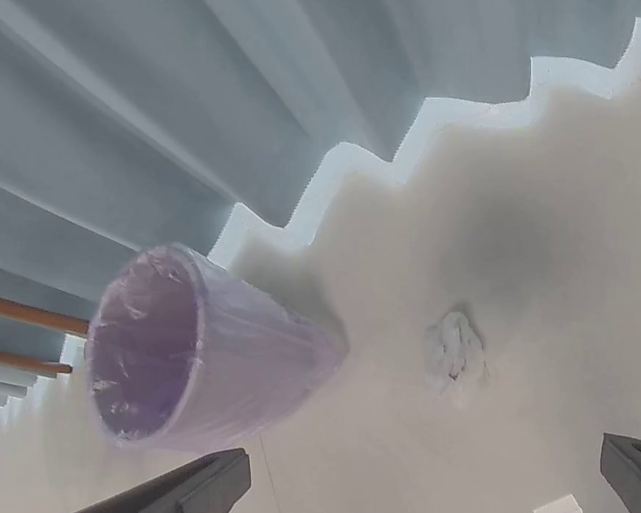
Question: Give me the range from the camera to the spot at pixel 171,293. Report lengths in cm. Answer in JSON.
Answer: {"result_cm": 52.4}

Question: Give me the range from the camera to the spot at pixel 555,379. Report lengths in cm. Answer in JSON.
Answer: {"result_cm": 39.2}

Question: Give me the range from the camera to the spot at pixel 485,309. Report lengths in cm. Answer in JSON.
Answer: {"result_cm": 47.0}

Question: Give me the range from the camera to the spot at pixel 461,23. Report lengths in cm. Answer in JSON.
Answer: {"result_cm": 42.9}

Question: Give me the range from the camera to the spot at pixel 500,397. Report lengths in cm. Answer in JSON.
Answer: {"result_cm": 42.2}

